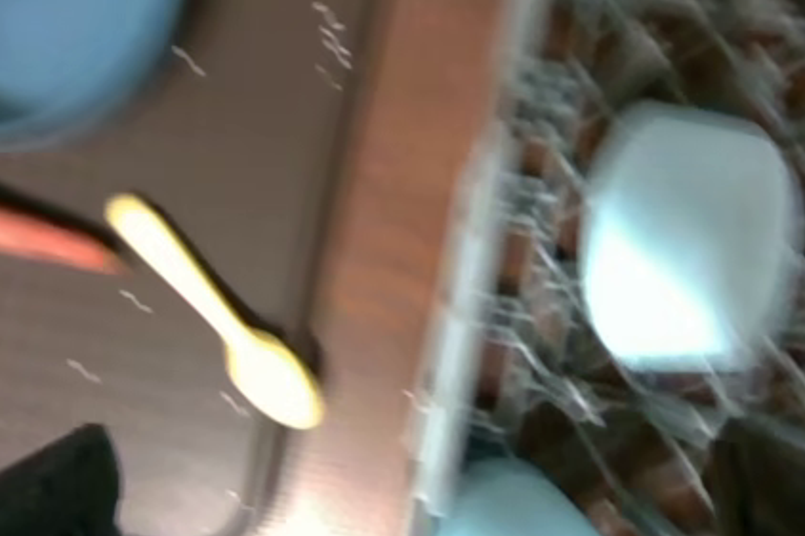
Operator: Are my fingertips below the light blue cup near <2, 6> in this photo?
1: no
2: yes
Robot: 2
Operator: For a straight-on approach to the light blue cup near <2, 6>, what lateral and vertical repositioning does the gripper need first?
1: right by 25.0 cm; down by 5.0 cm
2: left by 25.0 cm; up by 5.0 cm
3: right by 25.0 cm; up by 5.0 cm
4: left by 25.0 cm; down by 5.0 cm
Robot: 2
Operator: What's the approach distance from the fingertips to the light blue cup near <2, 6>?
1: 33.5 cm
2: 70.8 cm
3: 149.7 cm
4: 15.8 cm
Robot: 1
